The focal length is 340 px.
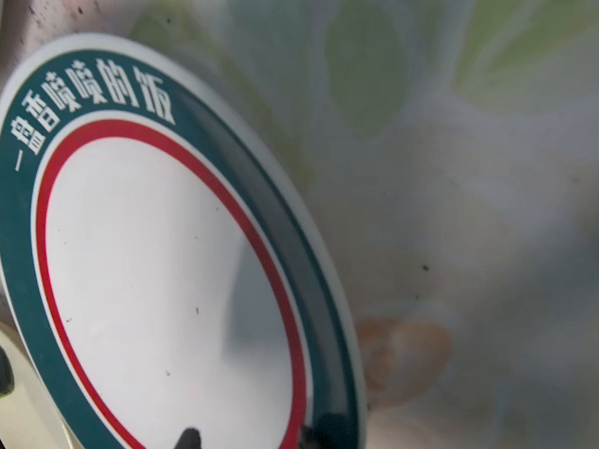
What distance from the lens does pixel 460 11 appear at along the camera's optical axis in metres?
0.072

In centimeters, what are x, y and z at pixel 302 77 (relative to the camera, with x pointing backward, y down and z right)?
(-8.6, -3.3, 0.0)

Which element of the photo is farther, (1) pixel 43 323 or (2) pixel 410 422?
(1) pixel 43 323

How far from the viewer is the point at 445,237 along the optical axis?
81mm

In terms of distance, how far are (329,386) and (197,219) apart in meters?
0.057

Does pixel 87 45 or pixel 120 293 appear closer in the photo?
pixel 87 45

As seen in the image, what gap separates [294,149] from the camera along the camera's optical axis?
3.57 inches

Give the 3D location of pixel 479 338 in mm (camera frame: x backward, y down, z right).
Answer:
(-83, 24, 40)

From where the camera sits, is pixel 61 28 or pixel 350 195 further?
pixel 61 28

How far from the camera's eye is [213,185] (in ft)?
0.306

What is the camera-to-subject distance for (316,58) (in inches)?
3.31

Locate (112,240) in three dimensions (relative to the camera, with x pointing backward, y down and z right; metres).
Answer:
(-0.121, 0.006, -0.072)

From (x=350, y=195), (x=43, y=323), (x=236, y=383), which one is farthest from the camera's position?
(x=43, y=323)

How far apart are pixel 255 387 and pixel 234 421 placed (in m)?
0.019

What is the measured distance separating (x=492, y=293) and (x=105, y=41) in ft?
0.362

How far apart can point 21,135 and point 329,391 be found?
0.137 m

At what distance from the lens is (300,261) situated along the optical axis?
8.5cm

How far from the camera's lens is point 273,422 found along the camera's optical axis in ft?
0.336

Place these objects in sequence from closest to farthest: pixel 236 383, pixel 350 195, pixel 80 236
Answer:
pixel 350 195
pixel 236 383
pixel 80 236

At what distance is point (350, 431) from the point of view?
0.084 meters

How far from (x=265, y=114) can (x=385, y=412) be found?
0.083 m

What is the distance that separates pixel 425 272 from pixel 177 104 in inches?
2.85

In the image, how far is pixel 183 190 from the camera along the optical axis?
3.92 inches
